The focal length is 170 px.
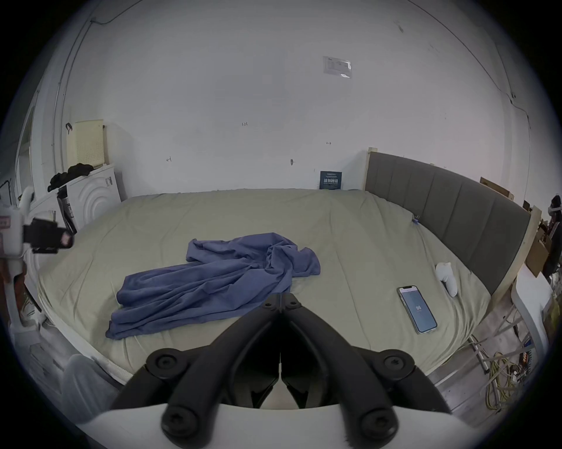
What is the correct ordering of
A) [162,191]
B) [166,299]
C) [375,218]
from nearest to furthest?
[166,299], [375,218], [162,191]

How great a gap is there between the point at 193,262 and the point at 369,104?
1.515 metres

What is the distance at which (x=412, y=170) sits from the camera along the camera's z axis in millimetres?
646

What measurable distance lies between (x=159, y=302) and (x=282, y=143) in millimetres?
1162

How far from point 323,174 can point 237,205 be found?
2.408ft

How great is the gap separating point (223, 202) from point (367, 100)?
1.308 meters

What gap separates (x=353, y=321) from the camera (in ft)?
0.957

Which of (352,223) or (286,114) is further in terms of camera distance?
(286,114)

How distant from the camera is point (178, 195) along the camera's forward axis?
1.032 meters

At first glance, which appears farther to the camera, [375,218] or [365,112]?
[365,112]

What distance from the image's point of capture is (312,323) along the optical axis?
0.236 feet

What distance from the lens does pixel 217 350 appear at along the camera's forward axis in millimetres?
51

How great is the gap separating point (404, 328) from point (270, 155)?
120.8cm

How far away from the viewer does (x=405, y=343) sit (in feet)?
0.716

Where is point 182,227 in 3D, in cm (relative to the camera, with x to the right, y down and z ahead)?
(-41.4, 1.0, 62.3)

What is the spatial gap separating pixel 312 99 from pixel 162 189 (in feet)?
4.623

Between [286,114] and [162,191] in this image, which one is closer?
[286,114]

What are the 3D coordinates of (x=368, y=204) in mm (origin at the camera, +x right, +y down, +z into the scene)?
(485, -111, 838)

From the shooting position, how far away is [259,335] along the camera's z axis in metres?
0.067

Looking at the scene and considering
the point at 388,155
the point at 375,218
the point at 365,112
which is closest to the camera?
the point at 375,218

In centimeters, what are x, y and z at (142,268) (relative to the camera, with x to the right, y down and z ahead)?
(-43.5, 13.6, 39.0)

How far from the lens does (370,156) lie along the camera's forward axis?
3.478 feet

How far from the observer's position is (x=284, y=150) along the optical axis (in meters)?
1.134
